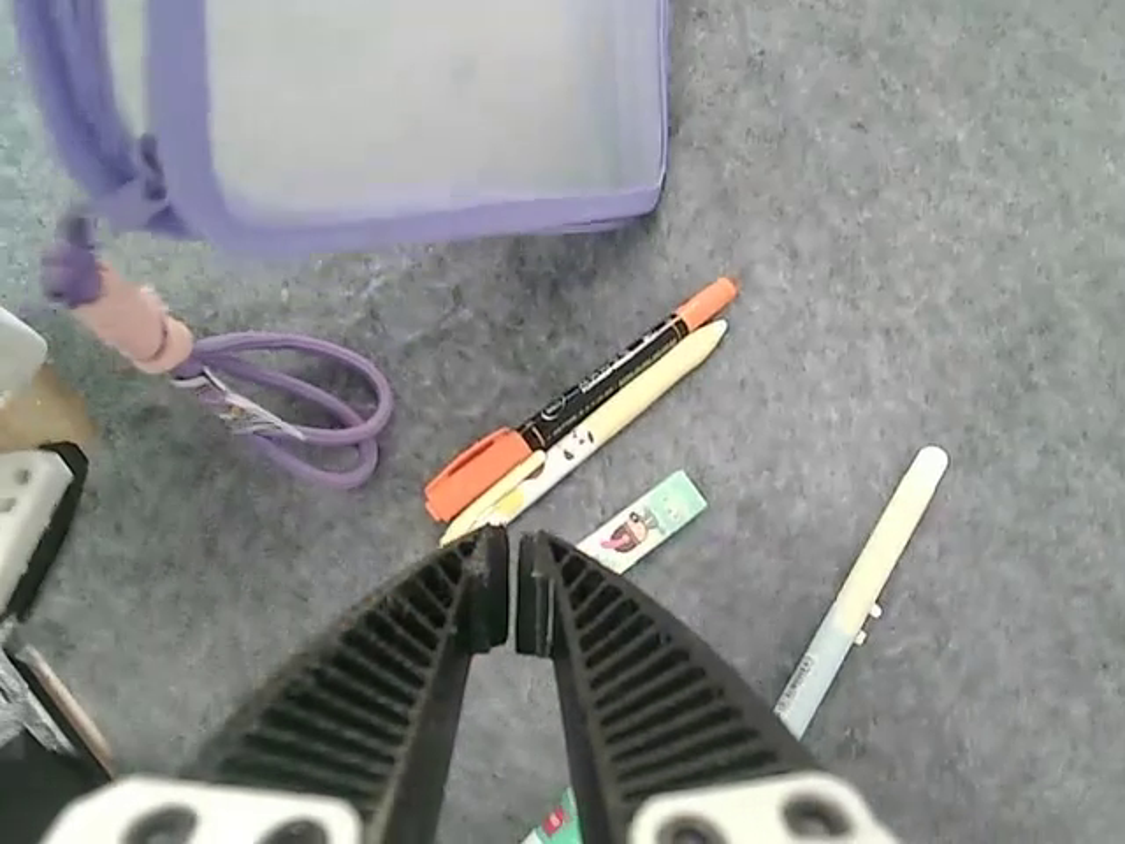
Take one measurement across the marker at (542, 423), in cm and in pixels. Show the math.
Actual size ~ 14.2 cm
Opposite edges: (427, 506), (736, 284)
Size in pixels = sqrt((736 - 427)**2 + (506 - 284)**2) = 380 px
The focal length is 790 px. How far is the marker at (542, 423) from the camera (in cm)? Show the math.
Depth = focal length * actual size / size in pixels = 790 * 14.2 / 380 = 29.5 cm
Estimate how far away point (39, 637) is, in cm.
25.2
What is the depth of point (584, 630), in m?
0.109
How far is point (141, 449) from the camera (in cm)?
26.5
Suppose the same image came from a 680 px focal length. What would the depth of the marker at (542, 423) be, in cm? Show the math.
Depth = focal length * actual size / size in pixels = 680 * 14.2 / 380 = 25.4 cm
